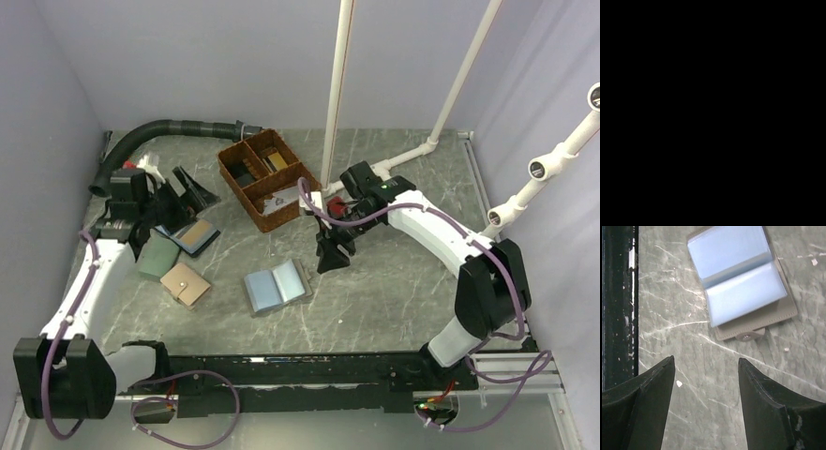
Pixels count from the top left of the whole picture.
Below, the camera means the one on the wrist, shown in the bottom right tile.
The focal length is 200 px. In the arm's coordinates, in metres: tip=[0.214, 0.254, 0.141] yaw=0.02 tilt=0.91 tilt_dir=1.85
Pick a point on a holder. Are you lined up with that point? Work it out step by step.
Holder: at (745, 291)
Spot straight below the gripper: (739, 350)
Offset right in the picture ~ 0.010 m
Offset up in the picture ~ 0.074 m
Picture right, in the arm's axes = (cos(yaw), sin(yaw)) = (cos(0.02), sin(0.02)) = (1.000, 0.020)
Picture up, in the arm's axes = (-sin(yaw), cos(yaw)) = (-0.020, 1.000)
Move = offset right * picture right + offset up * picture up = 0.010 * (1.000, 0.020) + 0.074 * (-0.020, 1.000) = (0.009, 0.074) m
New position = tip + move = (0.214, 0.254) + (0.009, 0.074) = (0.223, 0.328) m
Distance to move = sqrt(0.009**2 + 0.074**2) = 0.075 m
Lined up (within 0.02 m)? 0.075 >= 0.02, so no
